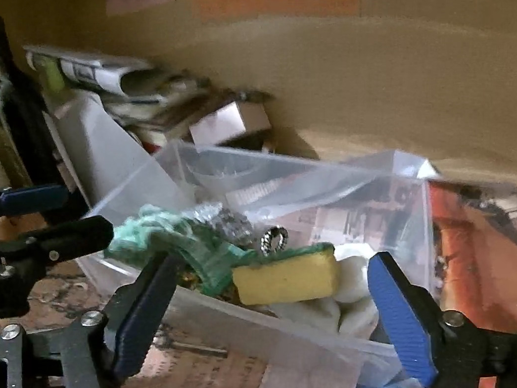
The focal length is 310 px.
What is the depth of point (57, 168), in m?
0.30
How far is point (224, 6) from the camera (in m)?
0.33
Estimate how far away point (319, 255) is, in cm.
16.0
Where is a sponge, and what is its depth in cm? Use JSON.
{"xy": [294, 275], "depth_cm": 16.4}
